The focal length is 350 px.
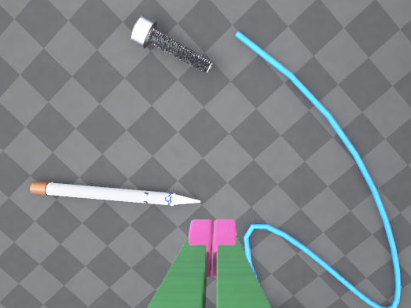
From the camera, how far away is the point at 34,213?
28.4 cm

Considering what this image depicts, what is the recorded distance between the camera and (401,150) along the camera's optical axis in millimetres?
249

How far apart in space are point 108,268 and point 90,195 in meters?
0.07

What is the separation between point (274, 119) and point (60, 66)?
0.510 feet

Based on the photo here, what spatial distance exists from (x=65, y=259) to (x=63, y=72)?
148 mm

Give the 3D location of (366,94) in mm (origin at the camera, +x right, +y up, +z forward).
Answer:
(113, 42, 241)

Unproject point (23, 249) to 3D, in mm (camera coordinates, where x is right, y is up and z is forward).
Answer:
(-145, -76, 292)

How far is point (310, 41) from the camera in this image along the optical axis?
0.775ft

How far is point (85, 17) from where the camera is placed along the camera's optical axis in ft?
0.80

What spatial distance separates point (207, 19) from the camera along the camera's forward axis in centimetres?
23.8

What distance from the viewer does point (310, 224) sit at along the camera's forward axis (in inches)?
10.55

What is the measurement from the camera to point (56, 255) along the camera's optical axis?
29.1 cm

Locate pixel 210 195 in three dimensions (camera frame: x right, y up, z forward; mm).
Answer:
(4, -31, 269)

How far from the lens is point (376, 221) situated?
26.3 cm

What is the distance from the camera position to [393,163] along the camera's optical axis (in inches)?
9.90
